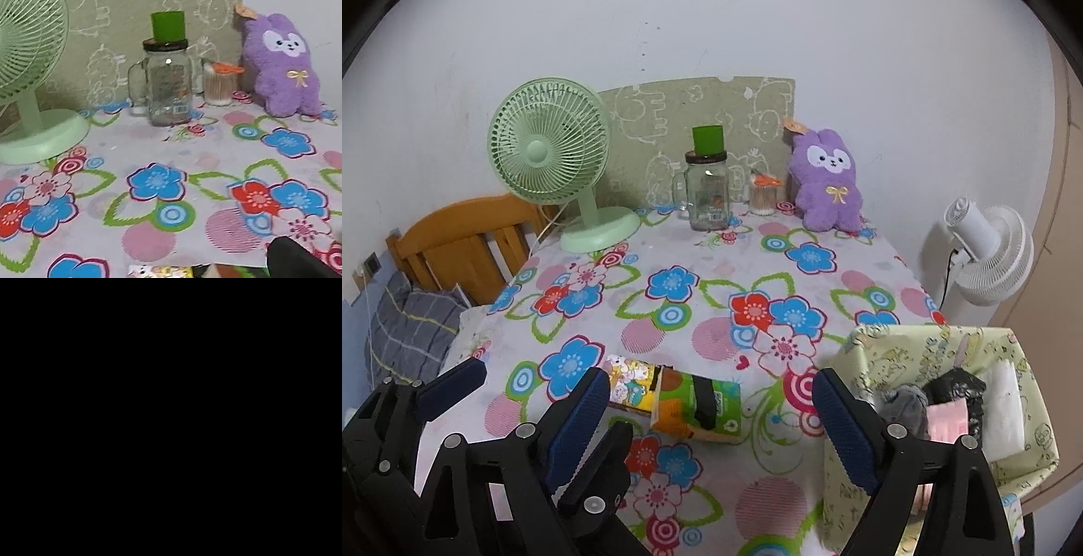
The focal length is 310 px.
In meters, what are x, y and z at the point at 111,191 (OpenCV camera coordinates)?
(-0.073, 0.063, 0.369)

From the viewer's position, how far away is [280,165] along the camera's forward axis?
15.80 inches

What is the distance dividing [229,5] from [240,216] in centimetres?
44.2

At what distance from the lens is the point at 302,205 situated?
0.328 meters

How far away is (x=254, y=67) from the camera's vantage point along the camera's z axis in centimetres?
56.4

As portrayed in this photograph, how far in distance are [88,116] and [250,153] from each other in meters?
0.314

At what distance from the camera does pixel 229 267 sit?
20.9 cm

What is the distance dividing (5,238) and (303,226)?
1.078 ft

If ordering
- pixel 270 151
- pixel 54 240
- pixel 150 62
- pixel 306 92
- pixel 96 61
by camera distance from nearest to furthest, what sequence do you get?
pixel 54 240, pixel 270 151, pixel 150 62, pixel 306 92, pixel 96 61

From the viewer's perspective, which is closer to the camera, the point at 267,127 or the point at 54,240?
the point at 54,240

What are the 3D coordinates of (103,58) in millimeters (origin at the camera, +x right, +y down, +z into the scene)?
(-127, -160, 583)

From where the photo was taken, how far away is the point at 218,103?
0.587m

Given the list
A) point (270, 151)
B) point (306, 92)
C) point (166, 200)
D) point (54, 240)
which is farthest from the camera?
point (306, 92)

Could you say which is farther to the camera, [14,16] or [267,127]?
[267,127]

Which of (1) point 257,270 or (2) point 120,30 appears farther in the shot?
(2) point 120,30

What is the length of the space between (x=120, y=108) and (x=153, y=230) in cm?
33.9

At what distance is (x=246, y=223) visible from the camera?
0.308 metres

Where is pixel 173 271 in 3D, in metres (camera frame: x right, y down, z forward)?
(0.002, 0.105, 0.232)

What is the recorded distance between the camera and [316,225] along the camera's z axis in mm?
299

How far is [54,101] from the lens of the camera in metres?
0.598

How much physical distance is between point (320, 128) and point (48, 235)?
454mm

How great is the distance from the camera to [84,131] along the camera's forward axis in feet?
1.665

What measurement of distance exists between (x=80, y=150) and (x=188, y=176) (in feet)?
0.598
